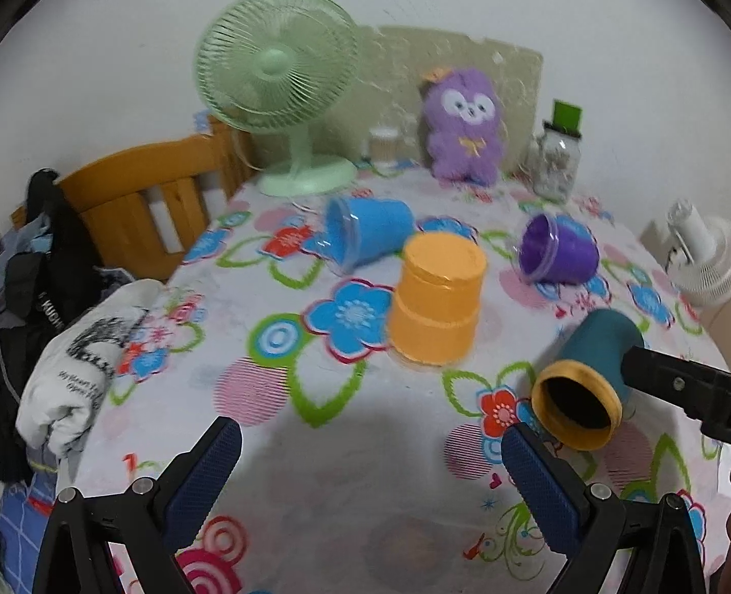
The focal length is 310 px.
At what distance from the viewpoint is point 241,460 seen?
168 mm

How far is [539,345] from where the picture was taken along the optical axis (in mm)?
235

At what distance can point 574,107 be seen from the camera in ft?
1.183

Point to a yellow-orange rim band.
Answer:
[577,411]

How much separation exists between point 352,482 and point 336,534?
0.034 metres

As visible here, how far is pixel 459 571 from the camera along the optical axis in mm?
114

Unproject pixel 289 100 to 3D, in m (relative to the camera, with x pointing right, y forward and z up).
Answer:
(-0.096, 0.338, 0.256)

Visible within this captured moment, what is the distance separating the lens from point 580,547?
0.127 feet

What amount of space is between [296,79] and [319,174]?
180mm

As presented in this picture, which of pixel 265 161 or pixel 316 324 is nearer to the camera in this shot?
pixel 316 324

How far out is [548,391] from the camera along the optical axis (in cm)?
18.7

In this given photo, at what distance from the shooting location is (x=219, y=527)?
0.435 feet

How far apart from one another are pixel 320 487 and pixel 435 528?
7.2cm

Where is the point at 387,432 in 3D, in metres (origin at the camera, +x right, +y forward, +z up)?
(0.014, 0.185, -0.086)

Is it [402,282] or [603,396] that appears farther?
[402,282]

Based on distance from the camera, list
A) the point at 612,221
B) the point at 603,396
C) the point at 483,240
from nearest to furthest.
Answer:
the point at 603,396
the point at 483,240
the point at 612,221

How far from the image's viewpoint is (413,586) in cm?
11.0

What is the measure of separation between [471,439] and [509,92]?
0.617m
